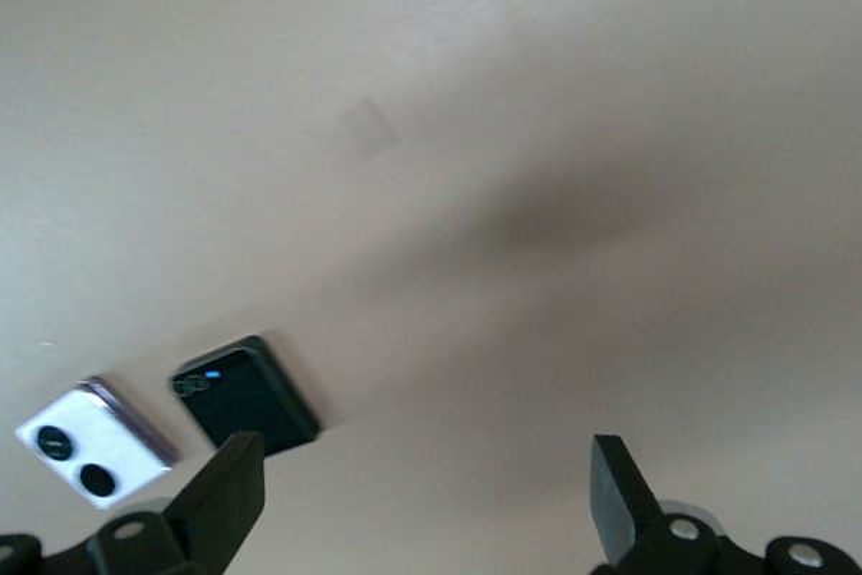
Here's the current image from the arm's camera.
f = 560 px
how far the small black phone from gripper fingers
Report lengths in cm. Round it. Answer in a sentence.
Measured from the fingertips, the small black phone is 25 cm away.
